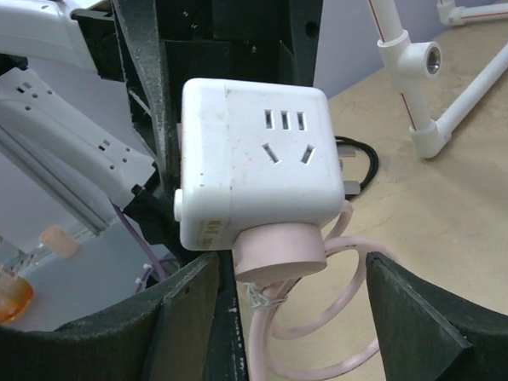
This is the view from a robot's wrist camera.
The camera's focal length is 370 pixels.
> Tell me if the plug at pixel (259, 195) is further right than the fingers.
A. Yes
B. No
B
